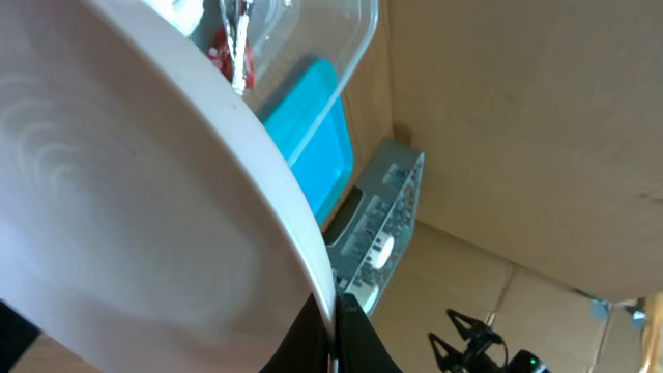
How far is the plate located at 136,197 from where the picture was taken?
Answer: 10.5 centimetres
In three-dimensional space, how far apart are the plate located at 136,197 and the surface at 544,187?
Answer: 84.6 centimetres
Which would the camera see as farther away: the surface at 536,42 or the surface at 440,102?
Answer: the surface at 440,102
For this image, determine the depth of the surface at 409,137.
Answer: 87.4 centimetres
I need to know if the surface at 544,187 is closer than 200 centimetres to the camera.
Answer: yes
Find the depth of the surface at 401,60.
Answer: 66.8 centimetres
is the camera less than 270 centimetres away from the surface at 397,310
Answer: yes
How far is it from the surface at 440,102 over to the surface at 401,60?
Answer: 12.2 centimetres
